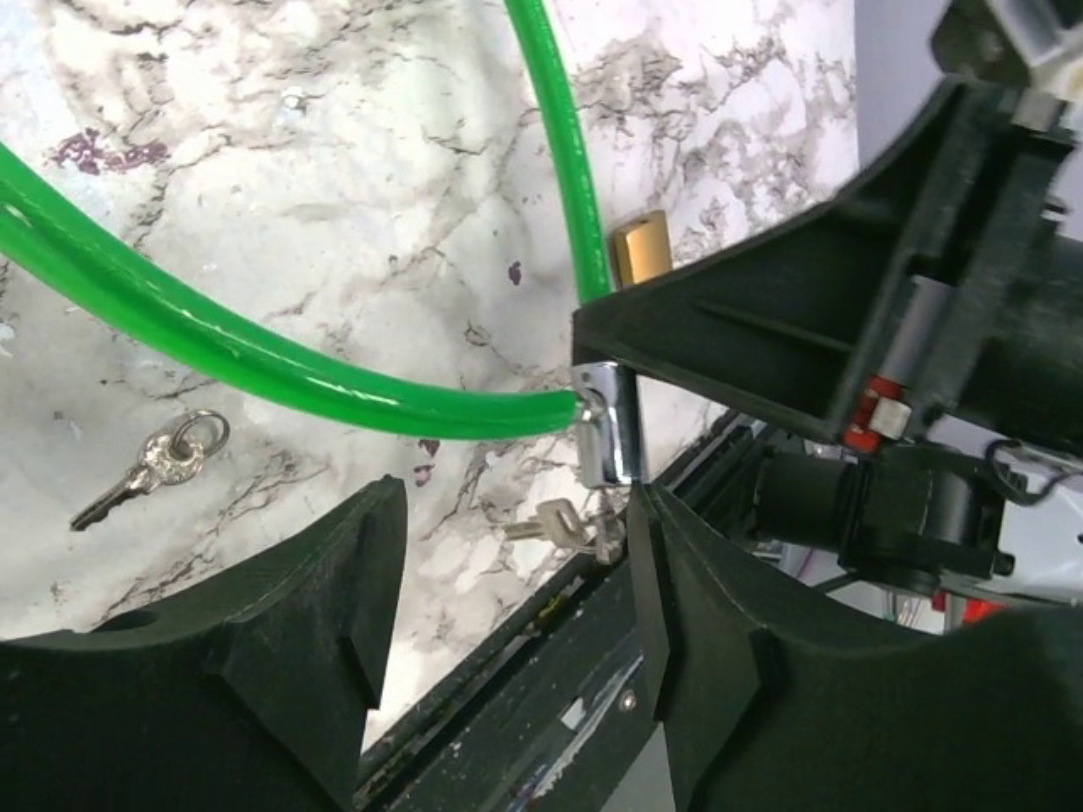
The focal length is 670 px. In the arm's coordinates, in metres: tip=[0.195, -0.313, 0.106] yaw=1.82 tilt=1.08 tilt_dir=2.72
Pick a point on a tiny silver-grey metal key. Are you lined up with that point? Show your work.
Tiny silver-grey metal key: pixel (163, 464)
Spot straight below the gripper: (301, 453)
Gap right in the picture ≈ -0.040 m
Gap up in the picture ≈ 0.003 m
Picture right, in the arm's axes = (cos(yaw), sin(yaw)) = (cos(1.82), sin(1.82)) = (-0.247, 0.969)
Picture up, in the arm's axes = (-sin(yaw), cos(yaw)) = (-0.969, -0.247)
Move = gap right × picture right + gap up × picture up = -0.040 × (-0.247, 0.969) + 0.003 × (-0.969, -0.247) = (0.007, -0.040) m
New position = tip + move = (0.195, -0.313) + (0.007, -0.040) = (0.202, -0.353) m
Distance to move = √(0.007² + (-0.040)²) = 0.041 m
Lined up (within 0.02 m)? 0.041 ≥ 0.02, so no
